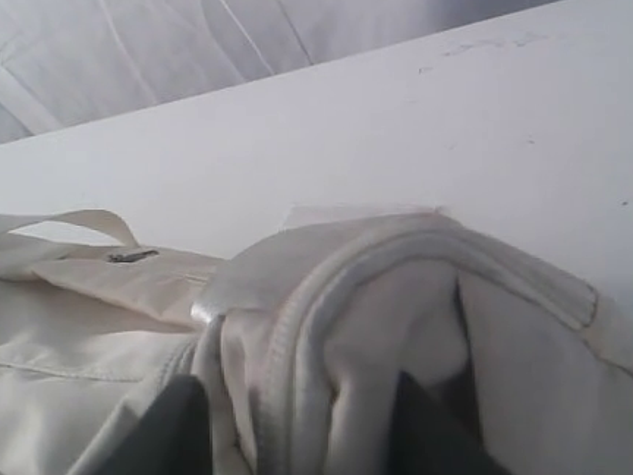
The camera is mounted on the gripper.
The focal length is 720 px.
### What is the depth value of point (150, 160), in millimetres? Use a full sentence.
The depth of point (150, 160) is 666 mm.

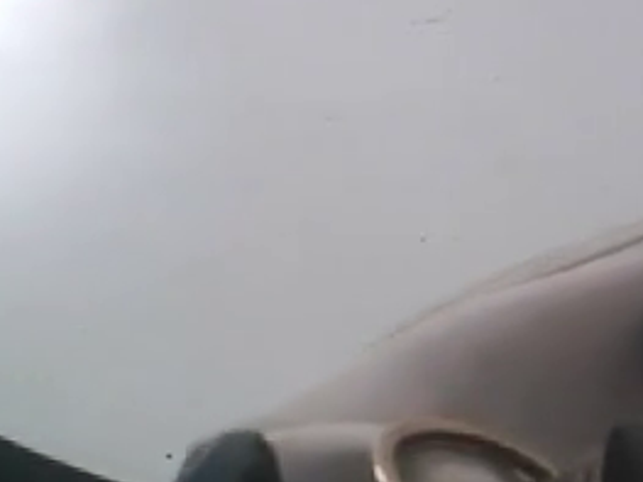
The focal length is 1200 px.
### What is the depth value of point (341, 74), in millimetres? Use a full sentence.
The depth of point (341, 74) is 548 mm.

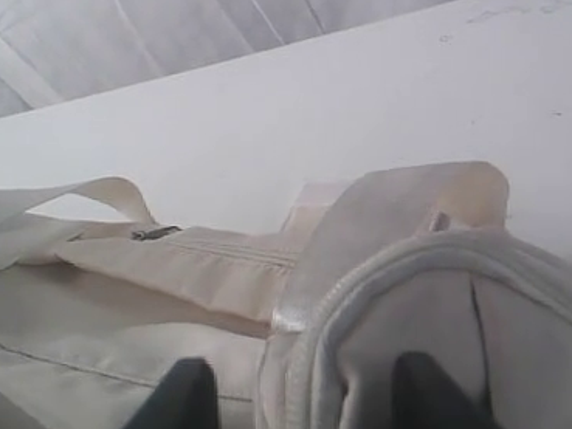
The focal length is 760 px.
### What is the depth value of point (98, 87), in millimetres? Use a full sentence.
The depth of point (98, 87) is 928 mm.

